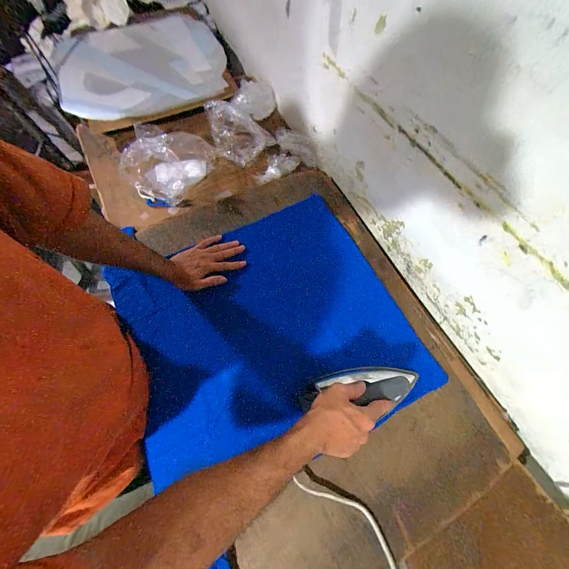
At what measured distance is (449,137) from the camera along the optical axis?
0.374 m

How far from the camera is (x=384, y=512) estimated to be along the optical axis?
41.6cm

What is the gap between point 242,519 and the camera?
26.8 cm

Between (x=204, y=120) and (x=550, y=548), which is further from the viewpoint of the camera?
(x=204, y=120)

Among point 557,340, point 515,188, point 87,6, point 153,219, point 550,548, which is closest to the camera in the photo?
point 515,188

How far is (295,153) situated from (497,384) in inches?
29.33

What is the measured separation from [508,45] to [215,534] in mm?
592

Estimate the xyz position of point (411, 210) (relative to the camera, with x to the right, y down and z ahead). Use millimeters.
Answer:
(254, -148, 516)

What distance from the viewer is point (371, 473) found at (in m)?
0.446

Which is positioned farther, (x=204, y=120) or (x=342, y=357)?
(x=204, y=120)

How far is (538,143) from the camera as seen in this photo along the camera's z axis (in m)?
0.290

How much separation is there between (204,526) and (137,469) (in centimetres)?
29.2

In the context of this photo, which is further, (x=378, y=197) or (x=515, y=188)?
(x=378, y=197)

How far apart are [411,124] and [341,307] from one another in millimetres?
355

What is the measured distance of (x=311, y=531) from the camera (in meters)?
0.409

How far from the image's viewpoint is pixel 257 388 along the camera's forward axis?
0.521m

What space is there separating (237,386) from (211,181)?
56.8cm

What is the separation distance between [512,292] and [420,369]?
8.41 inches

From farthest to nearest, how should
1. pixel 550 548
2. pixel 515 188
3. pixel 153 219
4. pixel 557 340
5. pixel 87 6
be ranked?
pixel 87 6
pixel 153 219
pixel 550 548
pixel 557 340
pixel 515 188

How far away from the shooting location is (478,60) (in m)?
0.309

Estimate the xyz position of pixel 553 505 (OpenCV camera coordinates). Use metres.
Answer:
(0.450, 0.370, 0.430)

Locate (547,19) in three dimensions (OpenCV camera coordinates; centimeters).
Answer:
(24.8, -25.0, 24.3)

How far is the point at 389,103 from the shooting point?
1.485 feet
